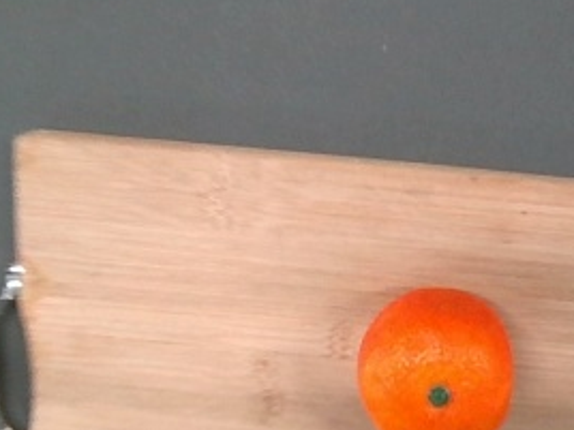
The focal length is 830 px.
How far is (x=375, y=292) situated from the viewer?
37.4 cm

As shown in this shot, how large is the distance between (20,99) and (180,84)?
7.4 centimetres

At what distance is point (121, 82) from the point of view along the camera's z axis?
1.254ft

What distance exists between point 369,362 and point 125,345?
12.7cm

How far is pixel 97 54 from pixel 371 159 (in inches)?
5.09

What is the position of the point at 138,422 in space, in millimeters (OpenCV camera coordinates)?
(-71, 100, 407)

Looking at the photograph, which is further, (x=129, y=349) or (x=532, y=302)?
(x=129, y=349)

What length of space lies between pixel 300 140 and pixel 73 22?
0.111 meters

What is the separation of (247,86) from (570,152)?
0.147 metres

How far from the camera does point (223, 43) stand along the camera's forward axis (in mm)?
372

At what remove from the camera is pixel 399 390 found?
32.0 cm

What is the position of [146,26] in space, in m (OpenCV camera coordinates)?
(-0.060, -0.082, 0.375)

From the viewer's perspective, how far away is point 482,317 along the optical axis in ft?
1.107

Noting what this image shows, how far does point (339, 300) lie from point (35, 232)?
0.141m

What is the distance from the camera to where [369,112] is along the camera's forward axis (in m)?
0.369

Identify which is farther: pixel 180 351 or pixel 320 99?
pixel 180 351

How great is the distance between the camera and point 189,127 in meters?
0.383

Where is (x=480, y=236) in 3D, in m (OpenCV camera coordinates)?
(0.086, 0.010, 0.362)

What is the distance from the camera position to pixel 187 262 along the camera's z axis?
38.4 cm

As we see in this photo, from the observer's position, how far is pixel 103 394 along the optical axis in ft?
1.331
